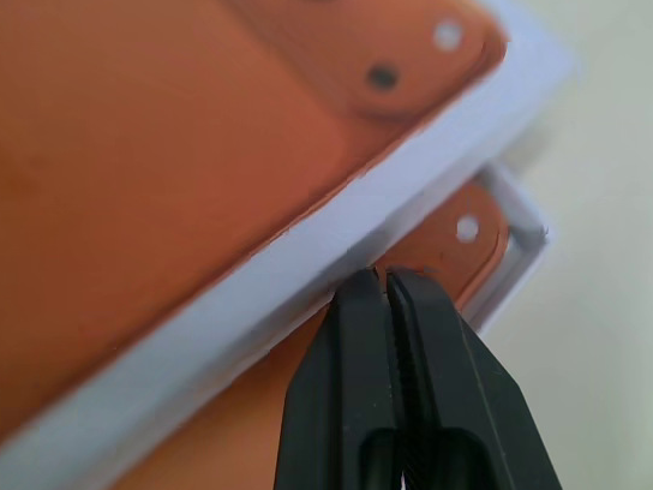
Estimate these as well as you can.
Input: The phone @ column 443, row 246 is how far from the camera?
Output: 10.7 centimetres
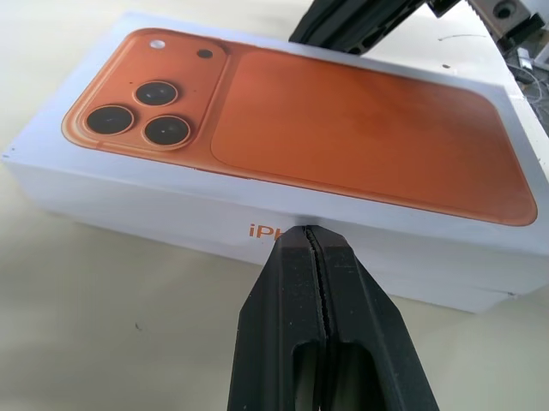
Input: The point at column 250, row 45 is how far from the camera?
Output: 14.3 centimetres
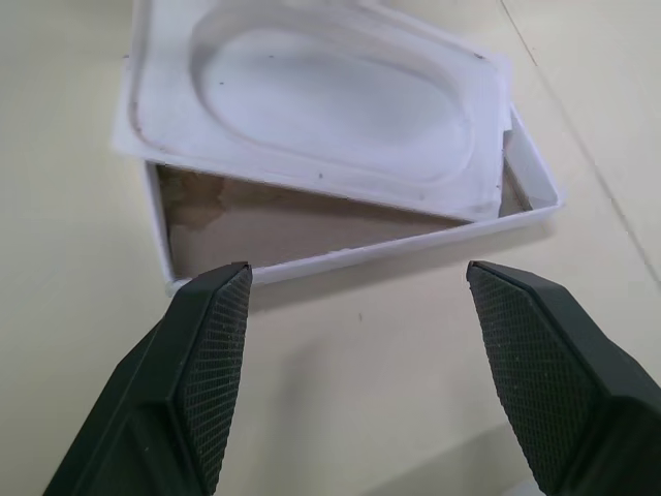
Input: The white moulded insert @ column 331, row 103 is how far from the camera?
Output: 17.1 centimetres
